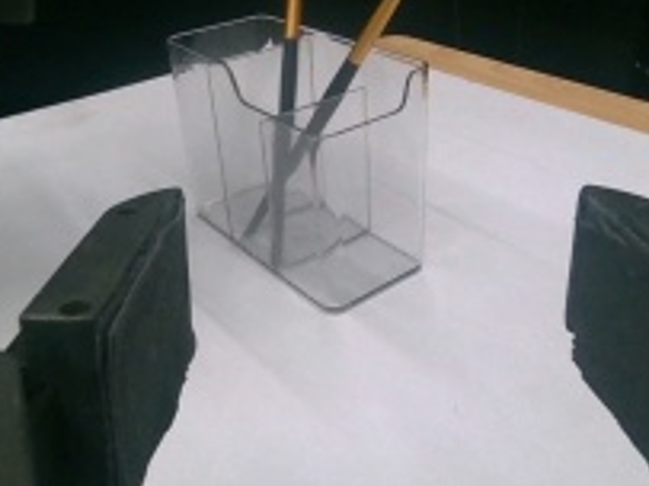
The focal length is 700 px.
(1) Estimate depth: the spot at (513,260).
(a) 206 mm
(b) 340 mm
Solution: (b)
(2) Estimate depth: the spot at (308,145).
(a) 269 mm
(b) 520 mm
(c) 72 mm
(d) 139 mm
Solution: (a)
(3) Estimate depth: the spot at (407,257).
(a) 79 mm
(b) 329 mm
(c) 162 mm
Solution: (b)
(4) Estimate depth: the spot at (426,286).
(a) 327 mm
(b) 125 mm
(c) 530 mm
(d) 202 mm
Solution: (a)
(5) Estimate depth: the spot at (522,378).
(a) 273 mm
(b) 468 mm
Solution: (a)
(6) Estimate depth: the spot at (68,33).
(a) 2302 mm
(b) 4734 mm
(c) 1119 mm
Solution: (c)
